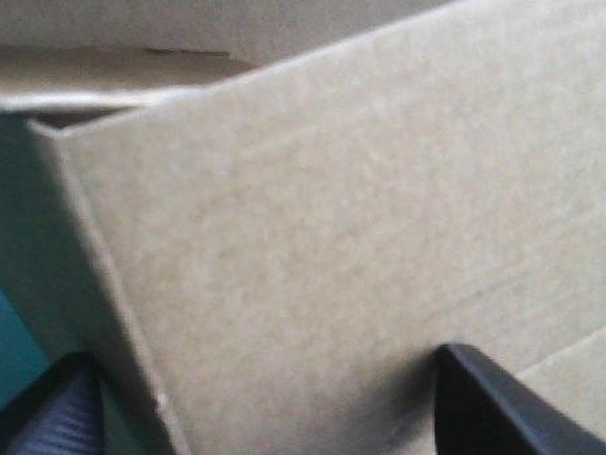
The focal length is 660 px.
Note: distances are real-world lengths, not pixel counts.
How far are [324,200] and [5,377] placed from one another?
0.789 ft

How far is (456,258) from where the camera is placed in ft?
0.37

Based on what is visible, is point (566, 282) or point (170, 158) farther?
point (566, 282)

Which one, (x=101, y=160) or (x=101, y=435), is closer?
(x=101, y=160)

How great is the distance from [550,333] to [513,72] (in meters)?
0.06

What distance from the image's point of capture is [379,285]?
0.11 m

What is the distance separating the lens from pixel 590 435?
89 millimetres

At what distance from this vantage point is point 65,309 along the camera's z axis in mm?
113

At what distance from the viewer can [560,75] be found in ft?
0.36

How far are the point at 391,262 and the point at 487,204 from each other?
20 mm

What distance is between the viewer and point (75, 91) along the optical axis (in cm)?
7.4

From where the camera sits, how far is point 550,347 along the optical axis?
5.57 inches

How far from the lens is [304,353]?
104 mm

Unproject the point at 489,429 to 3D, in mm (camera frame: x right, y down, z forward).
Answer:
(27, 29, 97)

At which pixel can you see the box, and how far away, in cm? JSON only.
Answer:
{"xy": [350, 202], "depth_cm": 9.6}

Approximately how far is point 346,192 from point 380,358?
0.04 m

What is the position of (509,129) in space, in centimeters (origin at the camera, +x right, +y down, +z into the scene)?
(3.3, -1.6, 10.8)

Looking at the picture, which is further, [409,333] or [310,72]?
[409,333]
